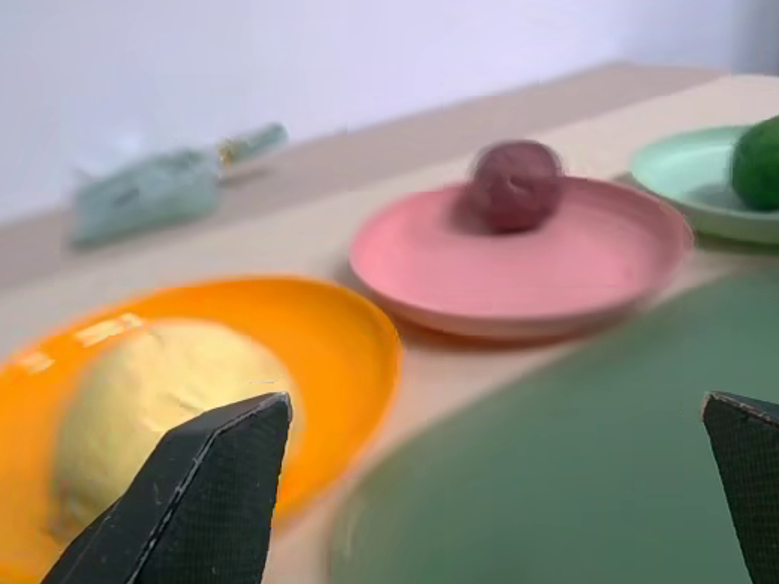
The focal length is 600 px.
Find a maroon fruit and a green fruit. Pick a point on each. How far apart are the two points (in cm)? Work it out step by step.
Maroon fruit: at (514, 190), depth ≈ 37.1 cm
Green fruit: at (778, 165), depth ≈ 35.3 cm
Offset across the image ≈ 15.7 cm
Depth offset = 37.1 - 35.3 = 1.8 cm
Distance = √(offset across the image² + depth offset²) = √(15.7² + 1.8²) = 15.8 cm
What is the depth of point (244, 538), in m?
0.079
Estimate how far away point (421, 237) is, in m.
0.396
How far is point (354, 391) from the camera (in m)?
0.263
